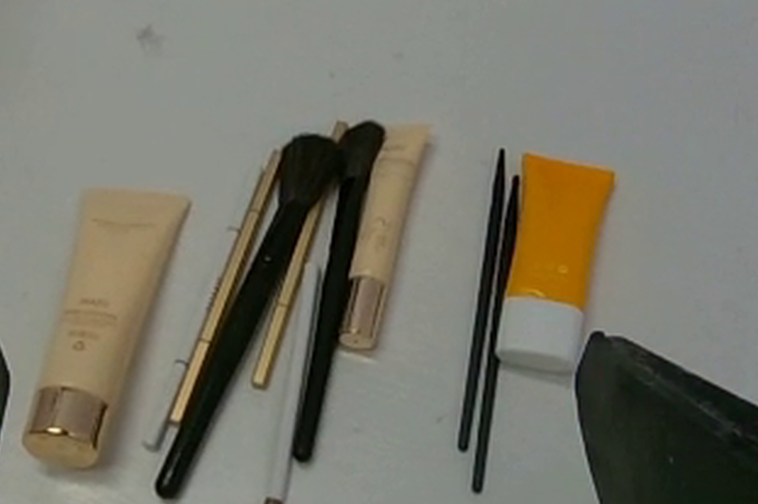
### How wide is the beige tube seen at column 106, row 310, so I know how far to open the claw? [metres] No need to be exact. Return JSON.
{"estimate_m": 0.04}

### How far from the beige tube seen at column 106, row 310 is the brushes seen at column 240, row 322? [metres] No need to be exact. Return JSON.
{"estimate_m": 0.06}

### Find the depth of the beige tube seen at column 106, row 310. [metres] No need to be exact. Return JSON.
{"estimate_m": 0.42}

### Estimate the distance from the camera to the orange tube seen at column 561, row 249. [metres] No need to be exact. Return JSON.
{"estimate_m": 0.44}

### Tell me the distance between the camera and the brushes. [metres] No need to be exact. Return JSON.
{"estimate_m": 0.43}

